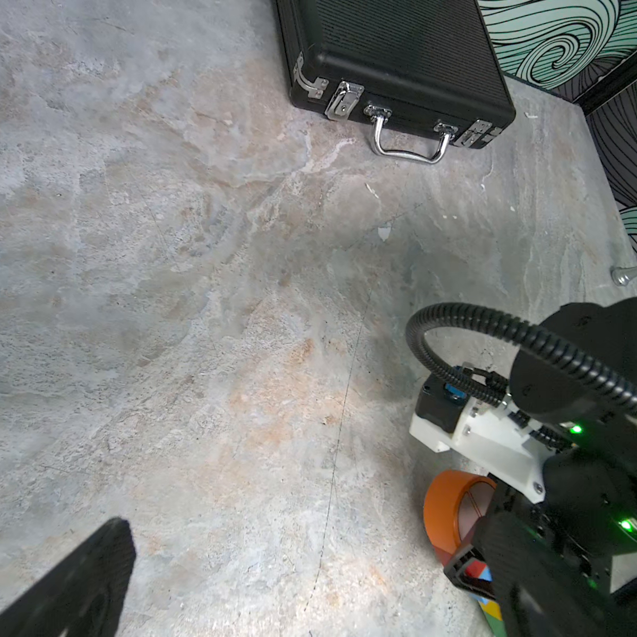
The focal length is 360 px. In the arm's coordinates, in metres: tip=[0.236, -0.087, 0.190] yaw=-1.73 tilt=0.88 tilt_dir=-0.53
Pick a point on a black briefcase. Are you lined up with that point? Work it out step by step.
Black briefcase: at (396, 65)
Going straight down, the gripper lands at: (207, 484)
Offset right in the image ≈ 0.152 m
Offset up in the image ≈ 0.383 m
Image right, in the arm's axes = (cos(yaw), sin(yaw)) = (cos(-1.73), sin(-1.73)) = (-0.159, -0.987)
Image up, in the arm's axes = (-sin(yaw), cos(yaw)) = (0.987, -0.159)
Move = offset right · image right + offset up · image up = 0.152 · (-0.159, -0.987) + 0.383 · (0.987, -0.159) = (0.354, -0.211) m
New position = tip + move = (0.236, -0.087) + (0.354, -0.211) = (0.590, -0.298) m
Distance to move = √(0.354² + (-0.211)²) = 0.412 m
Lined up (within 0.02 m)? 0.412 ≥ 0.02, so no
